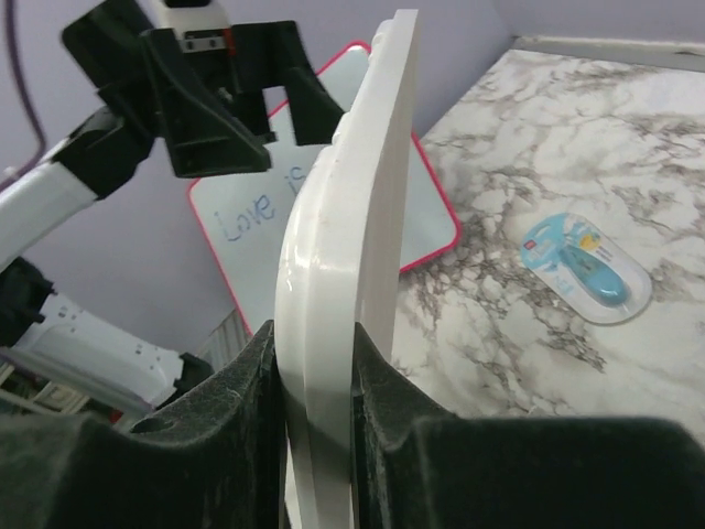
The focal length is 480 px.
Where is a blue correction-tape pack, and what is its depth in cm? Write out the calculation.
Position in the image: (584, 267)
Edges: (562, 297), (612, 241)
Size in pixels = √((612 − 562)² + (297 − 241)²) = 75 px
True size ≈ 7.6 cm
Depth = focal length × true size / size in pixels = 480 × 7.6 / 75 = 48.6 cm
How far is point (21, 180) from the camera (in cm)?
45.1
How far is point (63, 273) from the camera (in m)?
0.844
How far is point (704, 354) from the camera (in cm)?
37.7
